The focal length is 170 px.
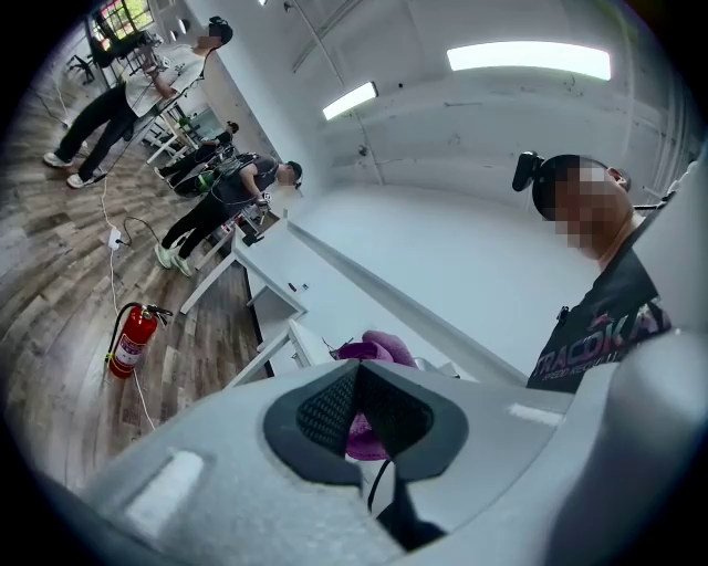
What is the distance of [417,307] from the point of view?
4.236 ft

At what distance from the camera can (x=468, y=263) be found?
4.162 feet

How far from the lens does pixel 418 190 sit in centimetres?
228.8

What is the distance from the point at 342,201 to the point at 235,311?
252.4cm

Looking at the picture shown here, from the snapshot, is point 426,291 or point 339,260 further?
point 339,260

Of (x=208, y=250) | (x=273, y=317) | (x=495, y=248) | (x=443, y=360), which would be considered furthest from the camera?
(x=208, y=250)

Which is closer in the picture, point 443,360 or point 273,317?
point 443,360

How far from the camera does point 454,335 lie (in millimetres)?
1072

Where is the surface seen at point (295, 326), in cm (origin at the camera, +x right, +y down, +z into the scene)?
(-35.3, 27.7, 92.7)

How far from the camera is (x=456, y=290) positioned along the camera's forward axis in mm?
1182

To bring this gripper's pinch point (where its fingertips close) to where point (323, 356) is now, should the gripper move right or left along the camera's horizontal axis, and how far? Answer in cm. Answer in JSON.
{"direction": "left", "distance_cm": 20.1}

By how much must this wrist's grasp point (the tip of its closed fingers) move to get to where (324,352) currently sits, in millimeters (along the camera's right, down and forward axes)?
(-210, 411, 898)

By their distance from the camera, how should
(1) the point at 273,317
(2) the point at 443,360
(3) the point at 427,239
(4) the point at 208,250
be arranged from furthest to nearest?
1. (4) the point at 208,250
2. (1) the point at 273,317
3. (3) the point at 427,239
4. (2) the point at 443,360

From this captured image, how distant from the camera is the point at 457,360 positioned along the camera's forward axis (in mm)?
963

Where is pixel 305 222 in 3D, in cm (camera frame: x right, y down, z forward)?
(-94.5, -106.0, 297.8)

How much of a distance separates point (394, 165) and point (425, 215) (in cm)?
120.4

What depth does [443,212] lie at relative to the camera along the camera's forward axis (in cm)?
177.5

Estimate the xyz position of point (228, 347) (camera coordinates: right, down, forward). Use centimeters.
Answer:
(-116.4, 62.4, 124.9)

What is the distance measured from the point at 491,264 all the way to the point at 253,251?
7.472 feet

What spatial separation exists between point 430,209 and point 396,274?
107.7 cm

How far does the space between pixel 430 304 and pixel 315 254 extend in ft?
5.830

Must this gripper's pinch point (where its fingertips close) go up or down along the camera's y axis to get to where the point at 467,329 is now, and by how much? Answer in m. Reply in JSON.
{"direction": "down", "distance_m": 0.288}

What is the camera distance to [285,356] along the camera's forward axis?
1510 mm

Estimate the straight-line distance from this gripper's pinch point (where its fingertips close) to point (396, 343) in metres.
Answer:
0.089

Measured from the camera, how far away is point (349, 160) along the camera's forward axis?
3.157 meters

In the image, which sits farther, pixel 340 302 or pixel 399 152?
pixel 399 152

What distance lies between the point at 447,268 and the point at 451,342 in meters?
0.615
